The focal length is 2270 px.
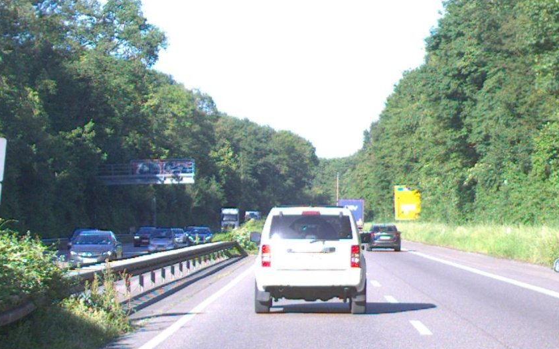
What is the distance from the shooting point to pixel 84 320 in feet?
93.3

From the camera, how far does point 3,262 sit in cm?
1963

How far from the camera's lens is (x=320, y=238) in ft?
117

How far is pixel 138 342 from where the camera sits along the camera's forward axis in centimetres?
2678

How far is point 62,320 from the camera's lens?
87.9 feet
